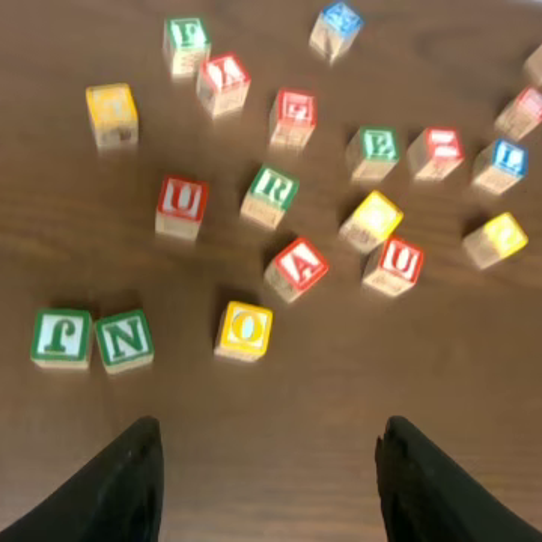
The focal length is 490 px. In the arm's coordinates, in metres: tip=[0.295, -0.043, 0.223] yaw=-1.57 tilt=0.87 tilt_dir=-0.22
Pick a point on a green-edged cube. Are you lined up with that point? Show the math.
Green-edged cube: at (271, 193)
Where the gripper would land if lowered vertically: (169, 462)
Gap right in the picture ~ 0.054 m
Gap up in the picture ~ 0.178 m
Picture right, in the arm's axes = (cos(yaw), sin(yaw)) = (cos(-1.57), sin(-1.57)) = (0.001, -1.000)
Picture up, in the arm's axes = (-sin(yaw), cos(yaw)) = (1.000, 0.001)
Move = gap right * picture right + gap up * picture up = 0.054 * (0.001, -1.000) + 0.178 * (1.000, 0.001) = (0.178, -0.054) m
Target = tip + move = (0.295, -0.043) + (0.178, -0.054) = (0.473, -0.097) m
Length of the move = sqrt(0.178**2 + (-0.054)**2) = 0.186 m
Lined up (within 0.02 m)? 0.186 >= 0.02, so no
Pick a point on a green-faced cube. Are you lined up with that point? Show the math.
Green-faced cube: at (124, 339)
Where the gripper would land if lowered vertically: (169, 462)
Gap right in the picture ~ -0.035 m
Gap up in the picture ~ 0.068 m
Picture right, in the arm's axes = (cos(yaw), sin(yaw)) = (cos(-1.57), sin(-1.57)) = (0.001, -1.000)
Picture up, in the arm's axes = (-sin(yaw), cos(yaw)) = (1.000, 0.001)
Move = gap right * picture right + gap up * picture up = -0.035 * (0.001, -1.000) + 0.068 * (1.000, 0.001) = (0.068, 0.035) m
Target = tip + move = (0.295, -0.043) + (0.068, 0.035) = (0.363, -0.008) m
Length of the move = sqrt(0.068**2 + 0.035**2) = 0.076 m
Lined up (within 0.02 m)? 0.076 >= 0.02, so no
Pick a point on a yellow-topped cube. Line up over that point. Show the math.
Yellow-topped cube: at (375, 219)
Where the gripper would land if lowered vertically: (169, 462)
Gap right in the picture ~ 0.133 m
Gap up in the picture ~ 0.168 m
Picture right, in the arm's axes = (cos(yaw), sin(yaw)) = (cos(-1.57), sin(-1.57)) = (0.001, -1.000)
Picture up, in the arm's axes = (-sin(yaw), cos(yaw)) = (1.000, 0.001)
Move = gap right * picture right + gap up * picture up = 0.133 * (0.001, -1.000) + 0.168 * (1.000, 0.001) = (0.168, -0.133) m
Target = tip + move = (0.295, -0.043) + (0.168, -0.133) = (0.463, -0.176) m
Length of the move = sqrt(0.168**2 + (-0.133)**2) = 0.214 m
Lined up already (within 0.02 m)? 0.214 >= 0.02, so no
